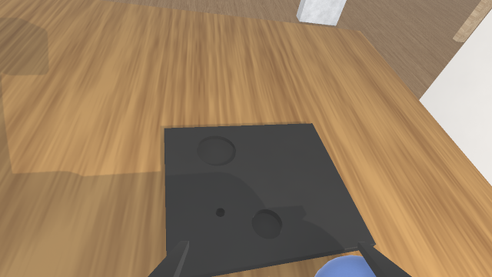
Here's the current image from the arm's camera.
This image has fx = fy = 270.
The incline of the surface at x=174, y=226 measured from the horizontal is 0°.
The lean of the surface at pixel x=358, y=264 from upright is 50°.
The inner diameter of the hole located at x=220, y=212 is 7mm.
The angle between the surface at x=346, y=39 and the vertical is 90°.
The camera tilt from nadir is 44°.
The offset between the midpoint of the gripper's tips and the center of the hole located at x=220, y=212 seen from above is 46mm.
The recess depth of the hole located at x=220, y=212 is 6mm.
